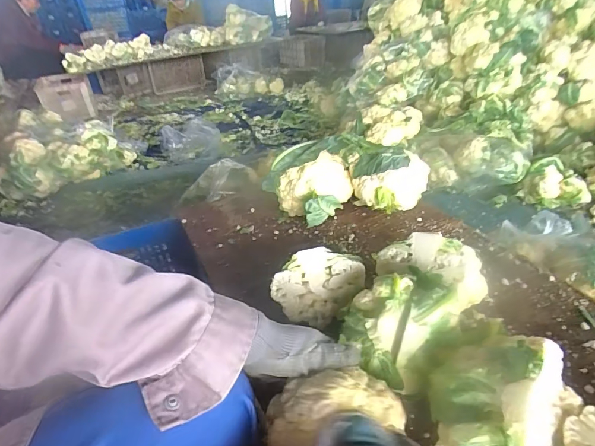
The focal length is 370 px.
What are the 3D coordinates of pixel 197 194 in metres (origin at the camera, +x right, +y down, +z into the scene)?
(-0.322, -0.093, 1.202)

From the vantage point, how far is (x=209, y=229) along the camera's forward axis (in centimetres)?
82.0

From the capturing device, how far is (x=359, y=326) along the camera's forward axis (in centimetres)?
45.5

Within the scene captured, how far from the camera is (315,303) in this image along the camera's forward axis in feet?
1.821

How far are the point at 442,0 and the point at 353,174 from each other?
151.6 cm

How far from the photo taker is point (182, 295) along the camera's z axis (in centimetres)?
34.3

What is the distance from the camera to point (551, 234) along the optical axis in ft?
2.576

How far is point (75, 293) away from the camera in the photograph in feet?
0.935

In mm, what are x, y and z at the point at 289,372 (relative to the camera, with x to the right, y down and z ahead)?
(-8, 151, 375)

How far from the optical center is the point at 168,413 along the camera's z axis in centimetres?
31.3

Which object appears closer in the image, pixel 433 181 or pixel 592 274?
pixel 592 274

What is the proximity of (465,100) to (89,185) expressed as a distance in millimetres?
1795

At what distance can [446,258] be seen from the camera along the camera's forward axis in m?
0.520

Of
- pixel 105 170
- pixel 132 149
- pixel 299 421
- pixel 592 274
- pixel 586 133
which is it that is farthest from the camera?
pixel 132 149

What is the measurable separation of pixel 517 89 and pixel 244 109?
1.773 m

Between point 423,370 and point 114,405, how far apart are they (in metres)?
0.322

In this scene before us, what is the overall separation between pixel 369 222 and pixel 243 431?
0.526m

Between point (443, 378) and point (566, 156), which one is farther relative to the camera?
point (566, 156)

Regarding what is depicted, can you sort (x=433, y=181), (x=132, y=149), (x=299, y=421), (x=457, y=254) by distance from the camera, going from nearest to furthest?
(x=299, y=421)
(x=457, y=254)
(x=433, y=181)
(x=132, y=149)

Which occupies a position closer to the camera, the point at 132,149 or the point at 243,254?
the point at 243,254

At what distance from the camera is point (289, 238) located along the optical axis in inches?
30.31

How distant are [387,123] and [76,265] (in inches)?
51.27

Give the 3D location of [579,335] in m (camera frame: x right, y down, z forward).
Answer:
(0.386, 0.154, 0.511)
